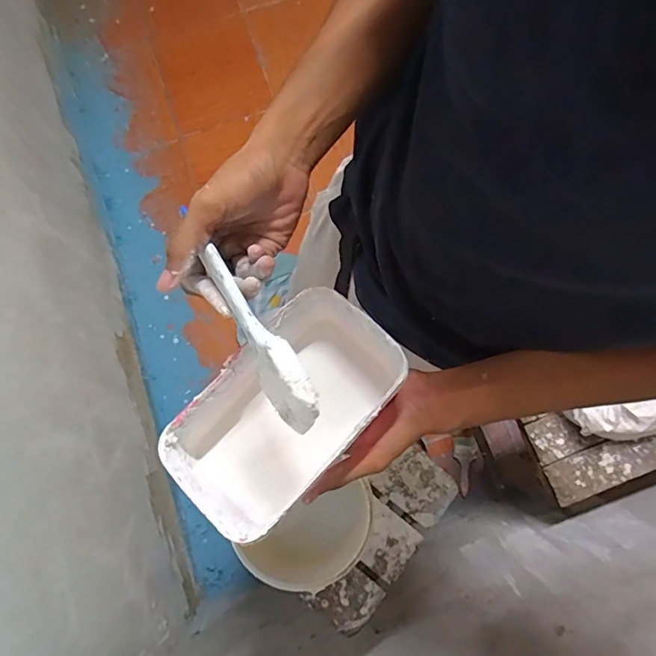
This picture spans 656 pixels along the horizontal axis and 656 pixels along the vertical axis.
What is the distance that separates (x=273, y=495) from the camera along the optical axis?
1.366ft

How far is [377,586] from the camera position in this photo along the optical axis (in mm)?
780

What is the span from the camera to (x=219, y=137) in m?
1.67

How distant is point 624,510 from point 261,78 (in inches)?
64.79

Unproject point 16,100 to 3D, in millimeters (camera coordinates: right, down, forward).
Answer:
(-924, -675, 1480)

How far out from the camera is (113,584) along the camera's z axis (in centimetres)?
96.7

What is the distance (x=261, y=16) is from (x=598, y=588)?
1.91m

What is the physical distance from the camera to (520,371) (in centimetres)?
43.2

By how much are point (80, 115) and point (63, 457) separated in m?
1.24

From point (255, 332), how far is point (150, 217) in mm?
1464

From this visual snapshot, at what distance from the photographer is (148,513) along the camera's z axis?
1.23 metres

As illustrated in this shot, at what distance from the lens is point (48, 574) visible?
80.1cm

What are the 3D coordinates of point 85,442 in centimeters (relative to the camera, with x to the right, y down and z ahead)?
(-50.1, 23.7, 103.0)

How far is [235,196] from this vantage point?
1.126 ft

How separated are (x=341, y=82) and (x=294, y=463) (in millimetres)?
315

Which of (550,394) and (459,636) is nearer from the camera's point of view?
(550,394)

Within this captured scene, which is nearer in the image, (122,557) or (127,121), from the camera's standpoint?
(122,557)

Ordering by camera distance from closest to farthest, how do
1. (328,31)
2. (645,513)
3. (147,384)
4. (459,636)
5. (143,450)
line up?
(328,31) < (459,636) < (645,513) < (143,450) < (147,384)

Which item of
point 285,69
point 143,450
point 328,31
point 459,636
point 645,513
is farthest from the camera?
point 285,69

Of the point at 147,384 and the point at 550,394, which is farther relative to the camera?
the point at 147,384

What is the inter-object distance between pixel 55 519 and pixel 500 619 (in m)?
0.76

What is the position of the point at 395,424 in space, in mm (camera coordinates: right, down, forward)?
(55, 79, 407)

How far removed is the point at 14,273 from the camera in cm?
100.9
